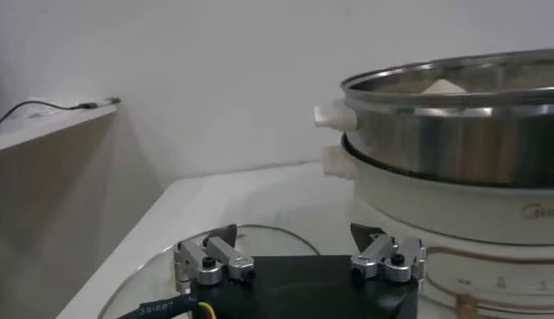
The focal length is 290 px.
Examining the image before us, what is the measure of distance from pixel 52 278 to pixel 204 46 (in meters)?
0.871

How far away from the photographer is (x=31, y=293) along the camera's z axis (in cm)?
91.4

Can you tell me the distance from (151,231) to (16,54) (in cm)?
54.5

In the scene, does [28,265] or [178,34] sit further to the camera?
[28,265]

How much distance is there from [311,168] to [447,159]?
1.467ft

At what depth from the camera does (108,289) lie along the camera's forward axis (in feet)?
1.270

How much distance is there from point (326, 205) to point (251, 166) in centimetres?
27.0

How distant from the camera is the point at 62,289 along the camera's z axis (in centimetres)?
90.2

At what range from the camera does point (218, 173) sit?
0.729m

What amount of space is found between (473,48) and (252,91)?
487 millimetres

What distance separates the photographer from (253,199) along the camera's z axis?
568 millimetres

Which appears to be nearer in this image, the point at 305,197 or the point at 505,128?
the point at 505,128

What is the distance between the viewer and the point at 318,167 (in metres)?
0.668

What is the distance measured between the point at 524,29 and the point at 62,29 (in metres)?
0.989

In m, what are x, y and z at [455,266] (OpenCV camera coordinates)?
(0.161, 0.095, 0.258)

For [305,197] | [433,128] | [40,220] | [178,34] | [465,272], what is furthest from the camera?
[40,220]

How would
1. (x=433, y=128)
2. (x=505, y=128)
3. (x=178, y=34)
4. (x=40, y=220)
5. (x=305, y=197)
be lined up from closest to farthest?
(x=505, y=128) → (x=433, y=128) → (x=305, y=197) → (x=178, y=34) → (x=40, y=220)

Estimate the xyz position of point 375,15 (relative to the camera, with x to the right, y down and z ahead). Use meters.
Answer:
(0.198, -0.304, 0.585)

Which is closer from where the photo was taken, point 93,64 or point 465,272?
point 465,272

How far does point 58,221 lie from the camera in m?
0.807

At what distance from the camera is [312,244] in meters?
0.418

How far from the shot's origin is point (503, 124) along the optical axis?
0.650 feet

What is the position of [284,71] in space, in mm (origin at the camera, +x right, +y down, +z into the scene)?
(10, -203, 636)
